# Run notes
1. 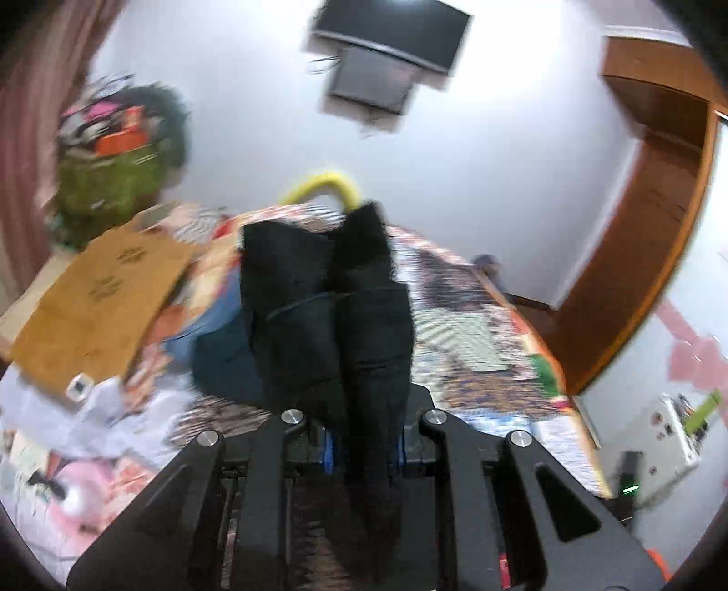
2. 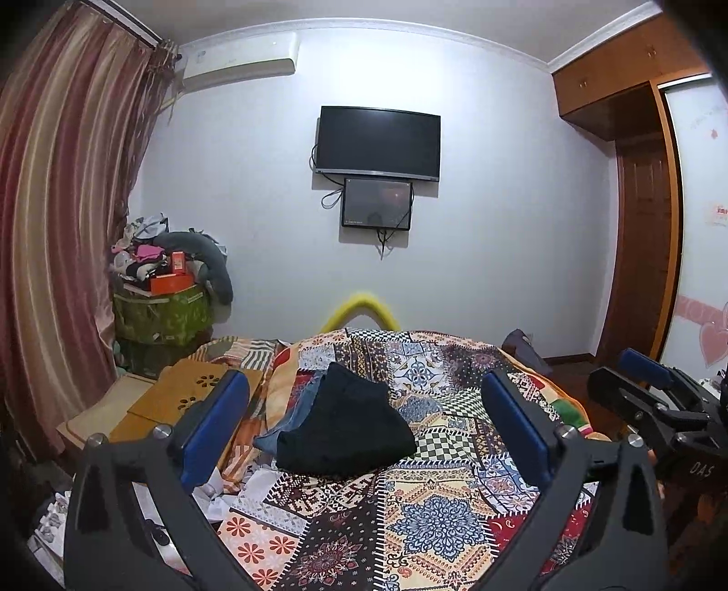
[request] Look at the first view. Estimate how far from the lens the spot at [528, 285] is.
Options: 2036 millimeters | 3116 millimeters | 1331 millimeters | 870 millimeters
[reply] 2036 millimeters
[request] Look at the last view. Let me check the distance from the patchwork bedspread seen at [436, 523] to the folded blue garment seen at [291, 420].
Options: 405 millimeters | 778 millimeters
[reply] 405 millimeters
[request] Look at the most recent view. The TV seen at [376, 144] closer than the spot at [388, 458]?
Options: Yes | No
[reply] No
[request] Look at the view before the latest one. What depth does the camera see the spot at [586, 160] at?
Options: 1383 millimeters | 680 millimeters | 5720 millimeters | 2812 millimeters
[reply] 1383 millimeters
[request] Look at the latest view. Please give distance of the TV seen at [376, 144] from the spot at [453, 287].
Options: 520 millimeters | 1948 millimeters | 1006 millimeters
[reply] 1006 millimeters
